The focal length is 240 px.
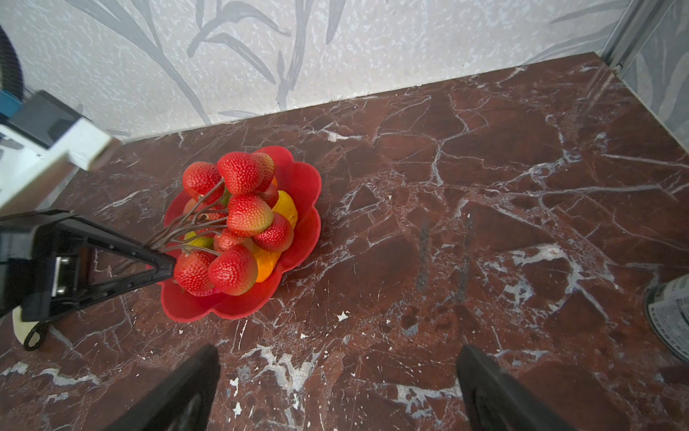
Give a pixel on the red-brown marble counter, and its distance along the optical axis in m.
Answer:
(485, 186), 0.324 m

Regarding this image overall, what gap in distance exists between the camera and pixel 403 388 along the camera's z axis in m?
0.24

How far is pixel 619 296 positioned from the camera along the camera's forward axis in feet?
0.76

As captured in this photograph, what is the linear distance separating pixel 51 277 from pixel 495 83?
0.59m

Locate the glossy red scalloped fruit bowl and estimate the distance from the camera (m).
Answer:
(307,175), 0.348 m

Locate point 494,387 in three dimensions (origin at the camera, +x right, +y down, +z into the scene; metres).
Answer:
(0.047, 0.047, 0.072)

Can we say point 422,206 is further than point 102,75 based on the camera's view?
No

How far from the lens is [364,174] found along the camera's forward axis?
38.2cm

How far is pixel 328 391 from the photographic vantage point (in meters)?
0.25

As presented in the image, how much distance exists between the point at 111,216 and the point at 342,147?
0.48 meters

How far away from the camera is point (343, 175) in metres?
0.39

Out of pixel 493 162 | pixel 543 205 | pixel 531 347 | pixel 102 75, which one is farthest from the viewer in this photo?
pixel 102 75

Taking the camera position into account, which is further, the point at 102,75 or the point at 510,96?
the point at 102,75

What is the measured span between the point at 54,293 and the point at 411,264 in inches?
12.39

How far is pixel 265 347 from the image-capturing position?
0.938 ft

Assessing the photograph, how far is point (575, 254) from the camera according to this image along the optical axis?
0.26m

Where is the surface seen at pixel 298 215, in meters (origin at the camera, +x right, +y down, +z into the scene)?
(-0.054, -0.002, 0.349)

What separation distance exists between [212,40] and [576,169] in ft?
2.02

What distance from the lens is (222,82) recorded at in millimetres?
524
